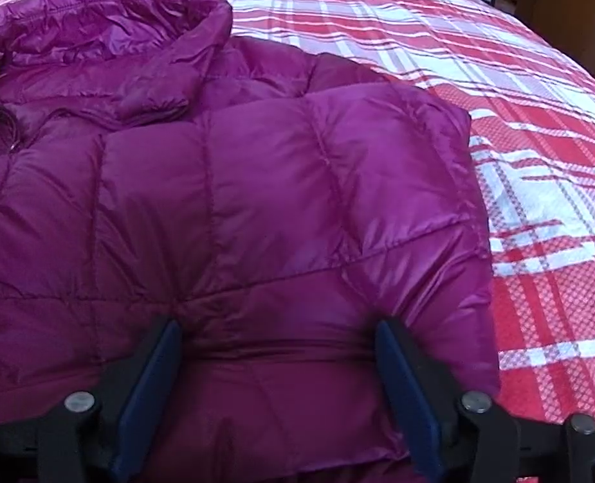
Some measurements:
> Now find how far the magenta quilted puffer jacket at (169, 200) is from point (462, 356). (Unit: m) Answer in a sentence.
The direct distance between point (462, 356) and the magenta quilted puffer jacket at (169, 200) works out to 0.106 m.
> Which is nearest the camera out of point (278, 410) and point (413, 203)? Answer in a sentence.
Between point (278, 410) and point (413, 203), the one that comes first in depth is point (278, 410).
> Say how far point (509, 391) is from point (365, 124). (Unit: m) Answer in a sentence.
The distance of point (509, 391) from point (365, 124) is about 0.114 m.
